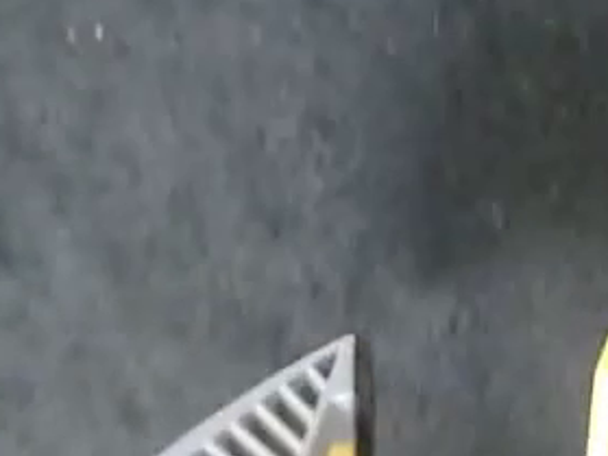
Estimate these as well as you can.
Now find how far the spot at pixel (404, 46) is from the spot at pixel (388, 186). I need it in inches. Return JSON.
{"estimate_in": 0.8}

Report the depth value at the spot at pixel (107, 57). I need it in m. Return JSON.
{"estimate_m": 0.134}

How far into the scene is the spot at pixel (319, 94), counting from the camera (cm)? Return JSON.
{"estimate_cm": 13.2}

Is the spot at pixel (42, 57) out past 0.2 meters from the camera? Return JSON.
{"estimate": false}

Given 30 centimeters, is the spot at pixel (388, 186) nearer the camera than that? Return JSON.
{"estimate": true}

